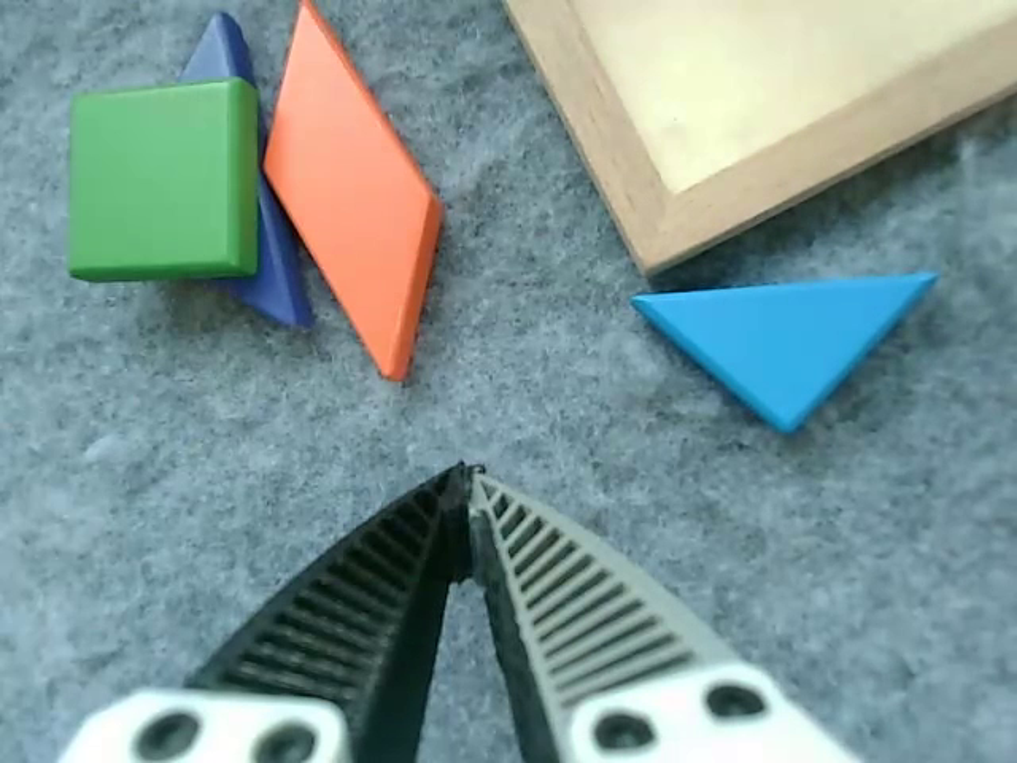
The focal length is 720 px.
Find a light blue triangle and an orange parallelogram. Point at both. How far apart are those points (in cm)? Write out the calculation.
Light blue triangle: pixel (788, 326), depth ≈ 11.3 cm
Orange parallelogram: pixel (350, 182), depth ≈ 12.9 cm
Difference across the image ≈ 7.7 cm
Depth difference = 12.9 − 11.3 = 1.6 cm
Distance = √(difference across the image² + depth difference²) = √(7.7² + 1.6²) = 7.9 cm
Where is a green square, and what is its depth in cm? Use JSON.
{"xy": [162, 178], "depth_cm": 12.8}
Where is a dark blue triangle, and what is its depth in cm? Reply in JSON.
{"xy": [274, 261], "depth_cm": 13.2}
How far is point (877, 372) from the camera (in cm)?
11.8
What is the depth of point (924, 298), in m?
0.117
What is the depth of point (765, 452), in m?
0.121
